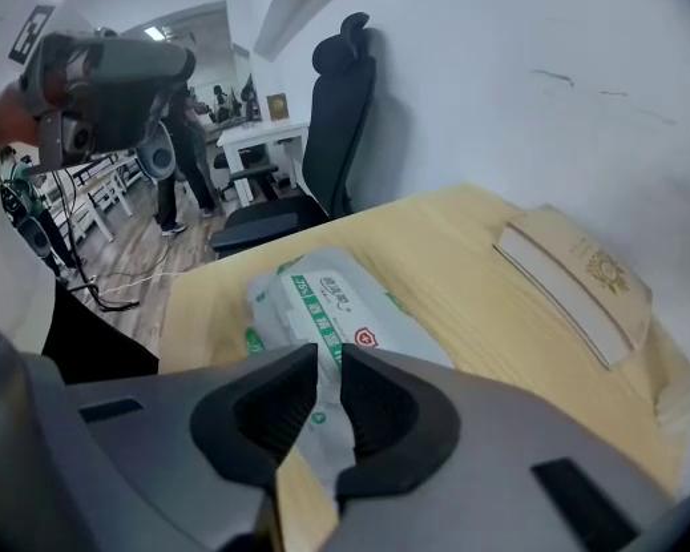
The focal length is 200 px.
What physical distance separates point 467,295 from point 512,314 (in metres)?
0.056

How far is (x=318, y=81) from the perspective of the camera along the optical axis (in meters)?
0.600

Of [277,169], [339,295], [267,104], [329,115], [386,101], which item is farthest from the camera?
[267,104]

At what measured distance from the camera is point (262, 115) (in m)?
1.532

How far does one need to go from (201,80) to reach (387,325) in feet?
18.371

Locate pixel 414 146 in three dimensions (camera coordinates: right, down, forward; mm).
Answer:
(204, -362, 490)

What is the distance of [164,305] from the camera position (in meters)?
1.146

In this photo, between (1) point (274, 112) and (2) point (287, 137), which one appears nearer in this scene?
(2) point (287, 137)

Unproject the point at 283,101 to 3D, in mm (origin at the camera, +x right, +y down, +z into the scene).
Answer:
(-518, -1501, 1310)

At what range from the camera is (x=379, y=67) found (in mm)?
422

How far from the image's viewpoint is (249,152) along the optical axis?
1.893 meters

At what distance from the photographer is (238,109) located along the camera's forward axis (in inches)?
117.27

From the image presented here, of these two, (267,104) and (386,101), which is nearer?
(386,101)

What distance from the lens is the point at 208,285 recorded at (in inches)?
9.56

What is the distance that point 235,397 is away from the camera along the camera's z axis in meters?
0.053

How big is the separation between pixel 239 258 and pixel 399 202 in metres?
0.289

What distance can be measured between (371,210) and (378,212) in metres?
0.013

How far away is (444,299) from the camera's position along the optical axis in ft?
0.695

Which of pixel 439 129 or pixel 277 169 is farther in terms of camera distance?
pixel 277 169

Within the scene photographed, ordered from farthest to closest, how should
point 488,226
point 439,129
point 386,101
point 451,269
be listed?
point 386,101
point 439,129
point 488,226
point 451,269

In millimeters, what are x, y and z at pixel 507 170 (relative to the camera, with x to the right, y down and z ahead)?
(325, -195, 305)

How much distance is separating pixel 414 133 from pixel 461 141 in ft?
0.525

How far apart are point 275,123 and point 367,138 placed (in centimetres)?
107.5
